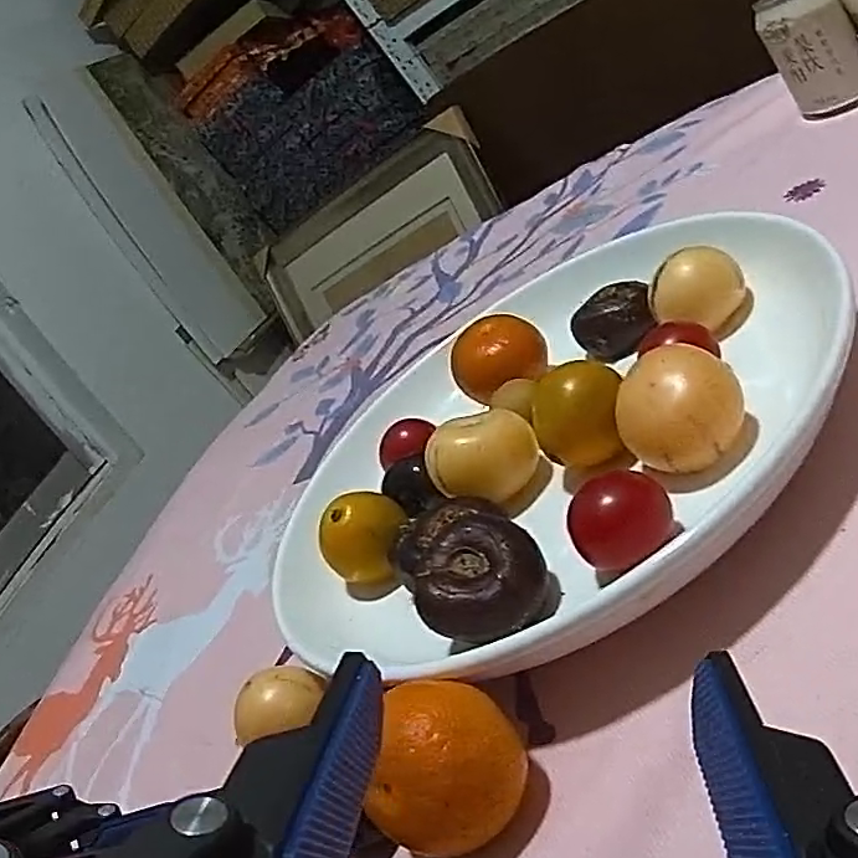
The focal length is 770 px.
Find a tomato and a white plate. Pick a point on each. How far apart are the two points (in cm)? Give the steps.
Tomato: at (621, 513), depth ≈ 21.5 cm
White plate: at (786, 352), depth ≈ 26.4 cm
Offset in the image plane ≈ 8.6 cm
Depth offset = 26.4 - 21.5 = 4.9 cm
Straight-line distance = √(offset in the image plane² + depth offset²) = √(8.6² + 4.9²) = 9.9 cm
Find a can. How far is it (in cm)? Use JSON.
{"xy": [807, 31], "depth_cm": 42.4}
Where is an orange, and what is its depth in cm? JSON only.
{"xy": [448, 777], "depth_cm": 17.2}
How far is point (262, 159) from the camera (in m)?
1.683
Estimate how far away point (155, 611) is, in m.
0.465
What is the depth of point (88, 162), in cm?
143.1
